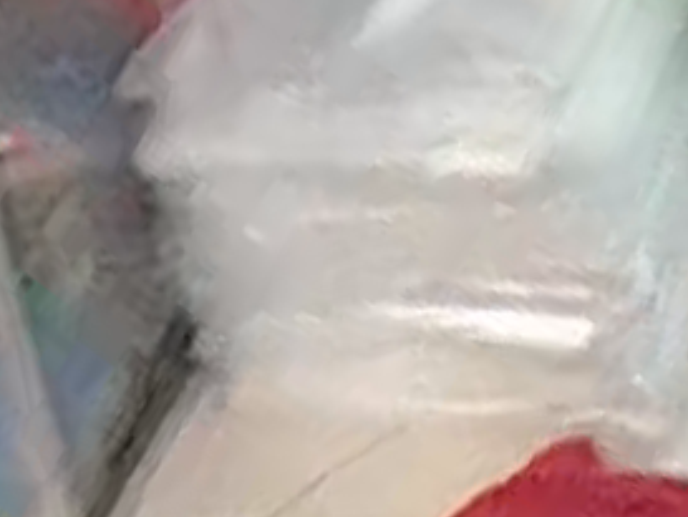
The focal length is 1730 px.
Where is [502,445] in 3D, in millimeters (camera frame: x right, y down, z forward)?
(79, 92, 851)

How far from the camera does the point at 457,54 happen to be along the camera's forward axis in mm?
815

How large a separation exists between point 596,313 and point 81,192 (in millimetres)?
249

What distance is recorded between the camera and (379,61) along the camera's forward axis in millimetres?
816

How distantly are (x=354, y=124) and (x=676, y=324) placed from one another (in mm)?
190

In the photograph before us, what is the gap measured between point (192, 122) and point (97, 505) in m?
0.197

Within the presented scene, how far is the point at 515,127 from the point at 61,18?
0.683 feet

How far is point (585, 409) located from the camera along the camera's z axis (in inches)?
33.18

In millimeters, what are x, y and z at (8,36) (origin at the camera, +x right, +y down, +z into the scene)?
(-141, -93, 746)

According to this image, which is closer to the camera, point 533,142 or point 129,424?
point 533,142

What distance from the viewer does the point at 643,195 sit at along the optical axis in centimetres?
82.9

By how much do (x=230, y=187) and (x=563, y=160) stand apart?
0.536ft

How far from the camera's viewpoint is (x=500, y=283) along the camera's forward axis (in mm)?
815

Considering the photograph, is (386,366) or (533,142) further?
(386,366)

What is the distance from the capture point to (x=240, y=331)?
89.0 cm

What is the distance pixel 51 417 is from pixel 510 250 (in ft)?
0.748

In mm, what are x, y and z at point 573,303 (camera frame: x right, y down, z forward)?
(109, 21, 814)

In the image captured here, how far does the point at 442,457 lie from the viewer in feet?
2.804

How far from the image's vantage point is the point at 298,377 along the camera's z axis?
2.900ft

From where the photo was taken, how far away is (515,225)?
796mm
